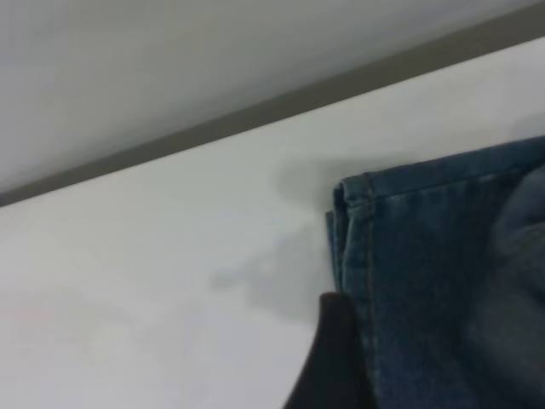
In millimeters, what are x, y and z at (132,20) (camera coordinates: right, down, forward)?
(-78, -101, 282)

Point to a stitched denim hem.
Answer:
(366, 256)

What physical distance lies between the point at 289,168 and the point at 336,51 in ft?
0.28

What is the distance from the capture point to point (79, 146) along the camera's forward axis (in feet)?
1.21

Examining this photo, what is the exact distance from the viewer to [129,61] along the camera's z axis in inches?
12.41

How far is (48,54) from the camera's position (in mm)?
283

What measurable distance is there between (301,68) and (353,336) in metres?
0.28

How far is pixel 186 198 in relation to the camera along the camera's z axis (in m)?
0.34

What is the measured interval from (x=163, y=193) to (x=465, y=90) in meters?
0.20

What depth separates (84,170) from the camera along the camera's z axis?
14.97 inches

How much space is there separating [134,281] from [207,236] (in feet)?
0.19

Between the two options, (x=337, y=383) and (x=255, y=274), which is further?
(x=255, y=274)

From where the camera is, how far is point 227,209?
0.34 meters

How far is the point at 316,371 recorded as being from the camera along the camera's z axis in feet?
0.30

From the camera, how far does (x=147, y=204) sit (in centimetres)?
34.8

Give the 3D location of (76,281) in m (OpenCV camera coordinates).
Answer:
(-0.134, 0.048, 0.349)

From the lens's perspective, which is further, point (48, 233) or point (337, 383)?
point (48, 233)
